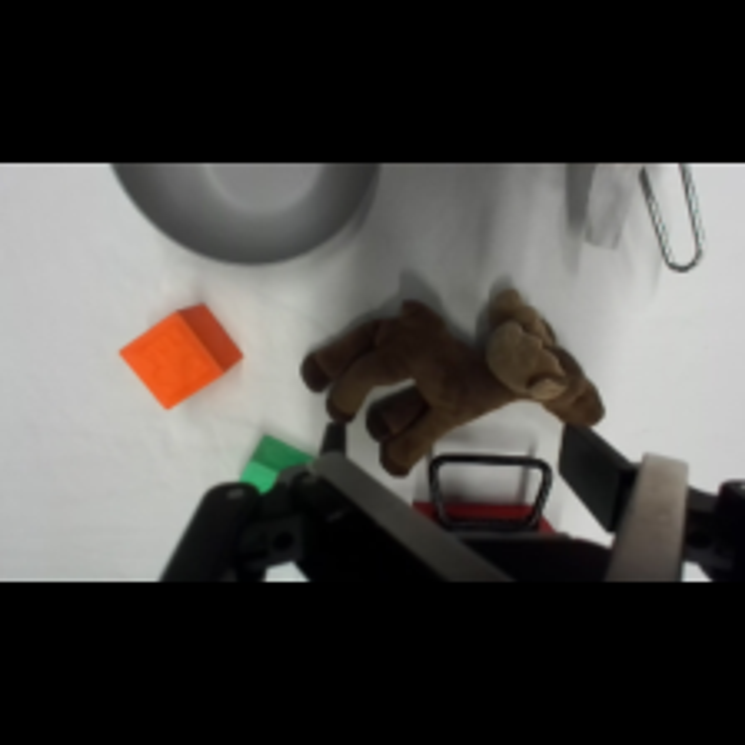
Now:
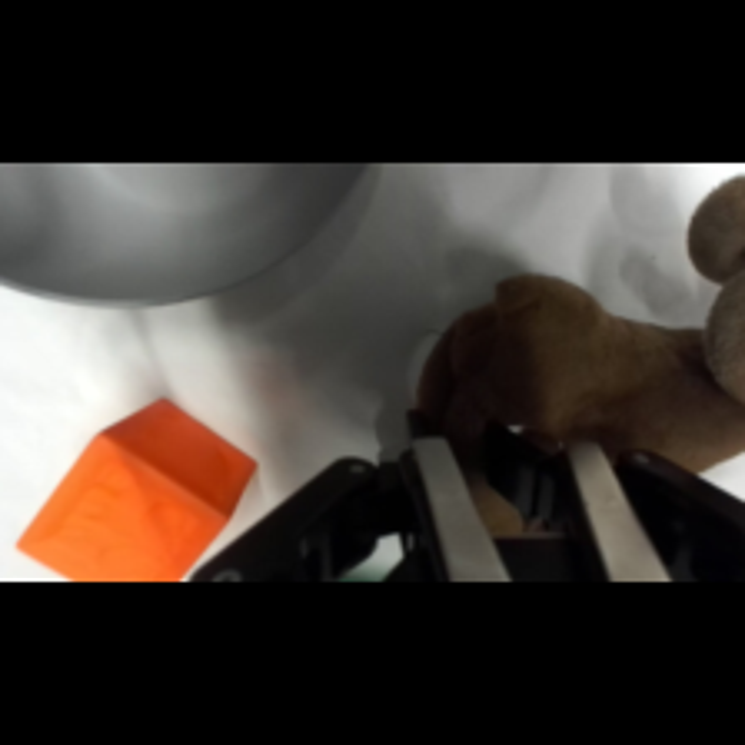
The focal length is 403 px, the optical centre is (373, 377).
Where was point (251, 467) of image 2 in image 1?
[240, 355]
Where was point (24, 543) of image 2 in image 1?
[124, 352]
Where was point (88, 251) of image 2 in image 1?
[195, 222]
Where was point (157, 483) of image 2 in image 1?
[195, 344]
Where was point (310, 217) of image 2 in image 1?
[305, 244]
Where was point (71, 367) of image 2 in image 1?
[160, 272]
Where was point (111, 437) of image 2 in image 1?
[181, 315]
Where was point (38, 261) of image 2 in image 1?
[174, 223]
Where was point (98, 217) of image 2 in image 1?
[202, 203]
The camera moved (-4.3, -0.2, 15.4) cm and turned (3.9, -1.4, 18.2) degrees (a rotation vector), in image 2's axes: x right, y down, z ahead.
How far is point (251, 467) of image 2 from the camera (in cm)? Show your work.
Match in image 1: (240, 355)
Lens distortion: small
With the camera's turn undone = (240, 355) rotated by (-3.9, 1.4, -18.2) degrees = (255, 423)
Disparity in y = 423 - 467 = -44 px
Pixels from centre = 423 - 377 = 46 px
Depth = (focal length · move down - pixels from centre · move ahead) / disparity = (403 · (-0.2) - 46 · 15.4) / (-44) = (-80.6 - 708.4) / (-44) = -789 / (-44) = 17.9 cm
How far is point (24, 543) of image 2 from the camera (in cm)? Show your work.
Match in image 1: (124, 352)
Lens distortion: small
With the camera's turn undone = (124, 352) rotated by (-3.9, 1.4, -18.2) degrees = (145, 456)
Disparity in x = 145 - 24 = 121 px
Pixels from centre = 145 - 373 = -228 px
Depth = (focal length · move right - pixels from centre · move ahead) / disparity = (403 · (-4.3) - (-228) · 15.4) / 121 = (-1732.9 - (-3511.2)) / 121 = 1778.3 / 121 = 14.7 cm
